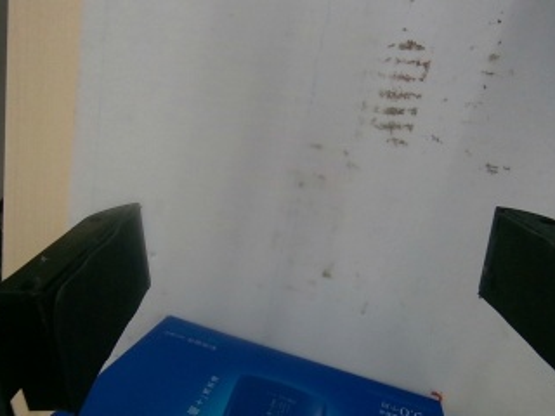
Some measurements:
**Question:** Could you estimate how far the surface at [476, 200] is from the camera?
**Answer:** Depth: 27.2 cm.

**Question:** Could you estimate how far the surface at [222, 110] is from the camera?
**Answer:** Depth: 29.8 cm.

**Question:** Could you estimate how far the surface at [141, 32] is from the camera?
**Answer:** Depth: 30.1 cm.

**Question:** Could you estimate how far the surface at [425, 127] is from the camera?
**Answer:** Depth: 27.0 cm.

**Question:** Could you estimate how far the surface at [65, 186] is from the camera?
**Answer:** Depth: 36.5 cm.

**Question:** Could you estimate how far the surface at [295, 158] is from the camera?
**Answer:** Depth: 29.3 cm.

